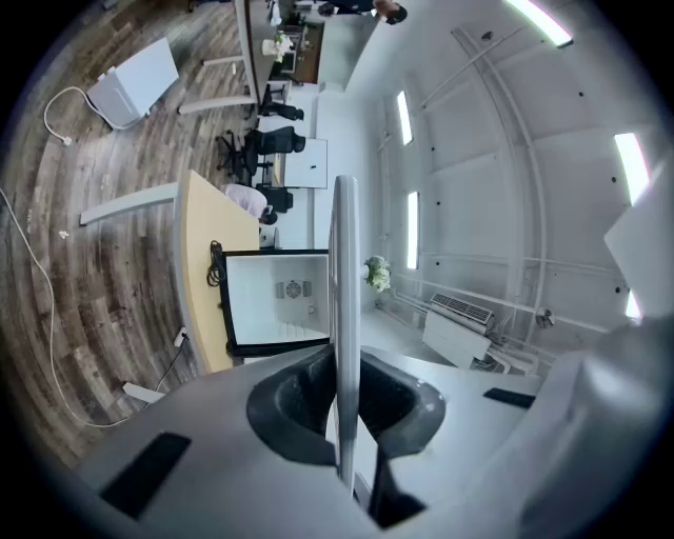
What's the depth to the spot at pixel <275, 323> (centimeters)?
80.5 cm

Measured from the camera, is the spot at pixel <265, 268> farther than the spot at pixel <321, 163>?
no

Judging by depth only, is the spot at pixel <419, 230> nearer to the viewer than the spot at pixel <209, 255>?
no

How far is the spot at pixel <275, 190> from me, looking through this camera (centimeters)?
270.7 cm

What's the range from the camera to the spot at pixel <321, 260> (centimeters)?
71.8 cm

